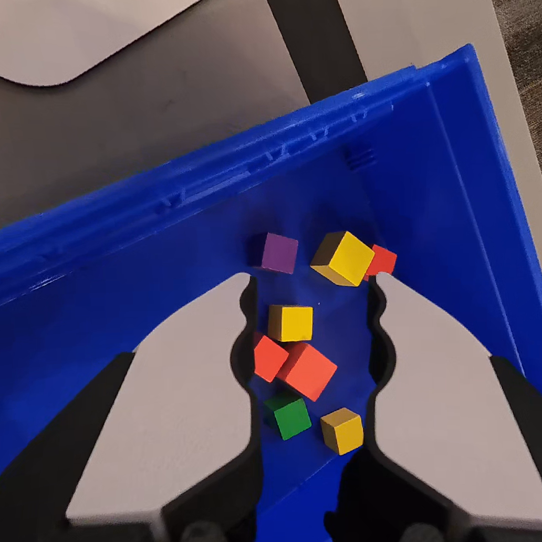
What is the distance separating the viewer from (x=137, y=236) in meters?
0.226

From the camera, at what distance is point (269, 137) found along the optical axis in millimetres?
156

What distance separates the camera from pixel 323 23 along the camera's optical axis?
0.905 ft

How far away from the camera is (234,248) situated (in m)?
0.253

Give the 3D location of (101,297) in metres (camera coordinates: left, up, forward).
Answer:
(0.084, -0.016, 0.227)

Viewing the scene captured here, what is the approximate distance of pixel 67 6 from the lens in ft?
0.732

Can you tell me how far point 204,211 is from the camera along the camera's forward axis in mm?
246

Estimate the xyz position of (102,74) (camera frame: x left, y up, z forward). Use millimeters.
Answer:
(81, 96, 231)

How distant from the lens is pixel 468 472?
0.063 meters

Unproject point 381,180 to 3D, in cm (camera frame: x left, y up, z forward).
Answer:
(-7.2, 5.5, 26.8)

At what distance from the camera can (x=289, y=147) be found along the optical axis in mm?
192

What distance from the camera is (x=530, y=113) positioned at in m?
1.369
